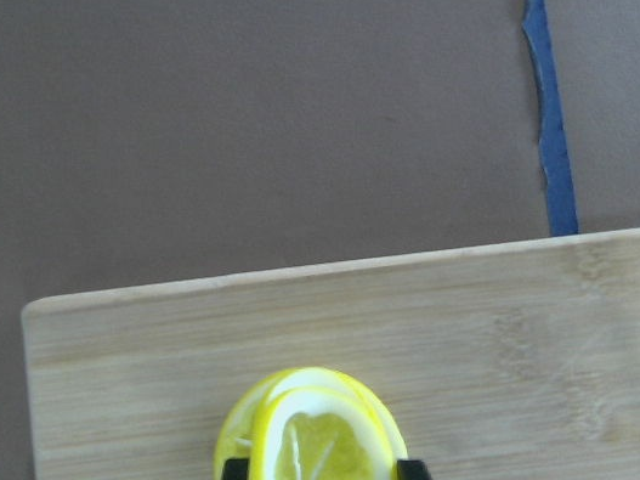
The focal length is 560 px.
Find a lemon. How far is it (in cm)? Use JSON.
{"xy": [313, 438], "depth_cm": 15.0}
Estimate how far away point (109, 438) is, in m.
0.181
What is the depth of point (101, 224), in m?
0.200
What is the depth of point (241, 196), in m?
0.201
